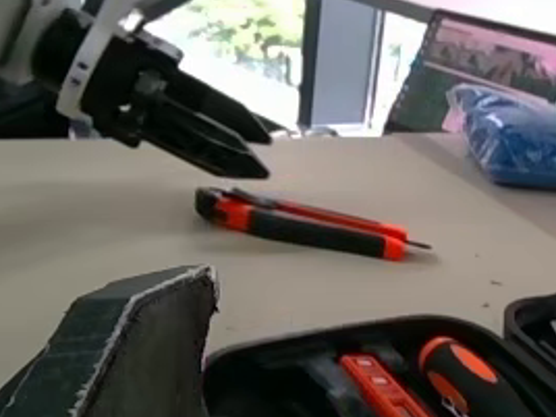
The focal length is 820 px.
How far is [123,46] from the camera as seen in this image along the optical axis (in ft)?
1.60

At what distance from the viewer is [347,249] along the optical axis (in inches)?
19.62

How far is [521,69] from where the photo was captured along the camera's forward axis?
40.90 inches

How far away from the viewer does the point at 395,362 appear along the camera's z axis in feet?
1.13

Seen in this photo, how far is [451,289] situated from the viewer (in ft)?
1.55

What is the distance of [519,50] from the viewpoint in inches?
40.83

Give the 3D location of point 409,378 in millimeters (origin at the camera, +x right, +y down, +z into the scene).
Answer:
(57, 72, 344)

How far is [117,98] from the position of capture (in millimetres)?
498

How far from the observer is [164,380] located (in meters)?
0.08

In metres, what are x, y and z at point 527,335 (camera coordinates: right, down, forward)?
(0.122, 0.061, 0.386)

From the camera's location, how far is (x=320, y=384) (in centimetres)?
32.4

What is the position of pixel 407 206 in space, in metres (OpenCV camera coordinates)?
(0.097, -0.002, 0.602)
